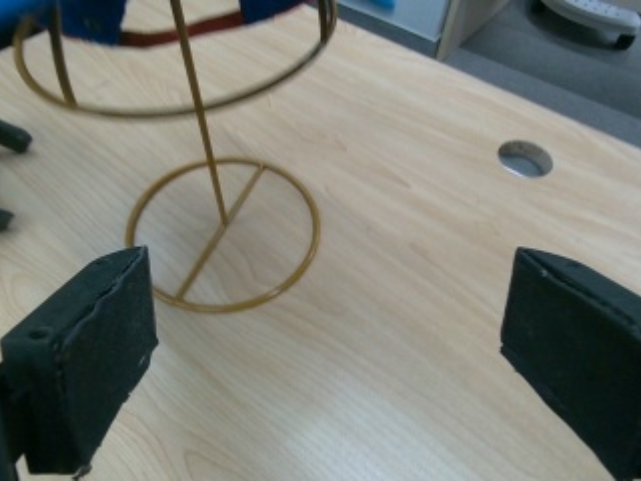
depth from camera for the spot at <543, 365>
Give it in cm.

The spot at <543, 365> sits about 8.7 cm away.

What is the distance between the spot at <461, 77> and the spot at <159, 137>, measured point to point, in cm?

Somewhere around 33.4 cm.

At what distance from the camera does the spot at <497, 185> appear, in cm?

It's roughly 40.0 cm from the lens.

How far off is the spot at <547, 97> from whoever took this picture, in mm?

It's about 1445 mm away.

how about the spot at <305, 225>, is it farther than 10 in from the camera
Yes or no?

yes

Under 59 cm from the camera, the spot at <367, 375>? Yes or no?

yes

